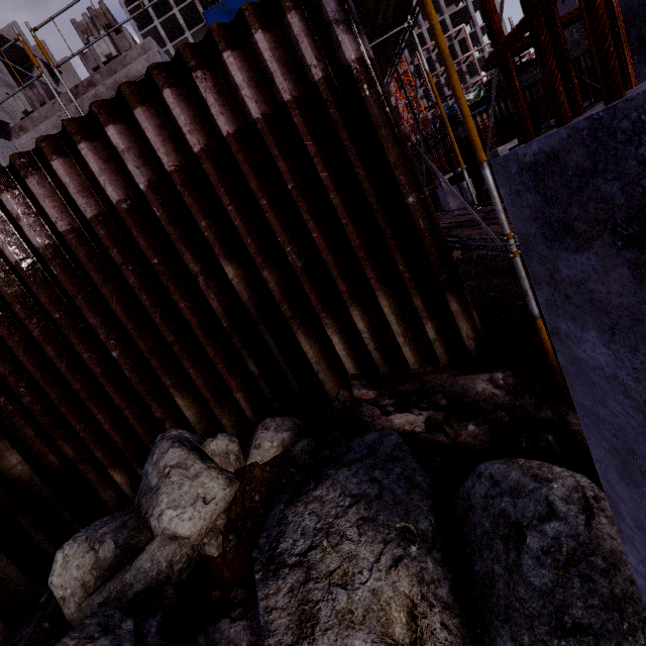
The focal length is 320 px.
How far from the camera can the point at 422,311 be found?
5332mm

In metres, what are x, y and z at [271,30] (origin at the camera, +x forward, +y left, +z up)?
(4.46, 0.72, 4.04)

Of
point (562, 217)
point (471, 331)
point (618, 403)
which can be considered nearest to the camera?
point (562, 217)

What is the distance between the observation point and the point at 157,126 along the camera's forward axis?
15.6 ft

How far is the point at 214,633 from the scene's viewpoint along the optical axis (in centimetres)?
313

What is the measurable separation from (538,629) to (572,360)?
2193 millimetres

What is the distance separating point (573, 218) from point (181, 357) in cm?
575

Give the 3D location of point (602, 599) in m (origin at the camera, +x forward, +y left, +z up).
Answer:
(2.05, -1.78, -1.76)

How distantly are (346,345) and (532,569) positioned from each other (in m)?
3.73

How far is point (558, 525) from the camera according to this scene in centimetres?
228

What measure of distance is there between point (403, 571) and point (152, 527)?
2.80m

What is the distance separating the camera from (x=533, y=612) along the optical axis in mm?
2176

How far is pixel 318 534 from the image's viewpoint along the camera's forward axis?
9.64ft

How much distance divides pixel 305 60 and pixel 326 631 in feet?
20.2

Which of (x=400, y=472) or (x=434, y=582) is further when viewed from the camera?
(x=400, y=472)

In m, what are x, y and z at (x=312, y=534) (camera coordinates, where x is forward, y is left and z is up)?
(2.96, 0.10, -1.93)

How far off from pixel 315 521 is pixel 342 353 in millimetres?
2837

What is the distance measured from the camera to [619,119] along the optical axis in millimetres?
608

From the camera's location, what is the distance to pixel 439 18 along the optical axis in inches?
2122

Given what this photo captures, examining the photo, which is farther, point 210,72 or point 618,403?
point 210,72

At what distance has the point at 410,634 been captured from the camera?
2.16m

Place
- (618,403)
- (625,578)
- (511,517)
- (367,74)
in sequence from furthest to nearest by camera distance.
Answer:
(367,74) > (511,517) > (625,578) > (618,403)
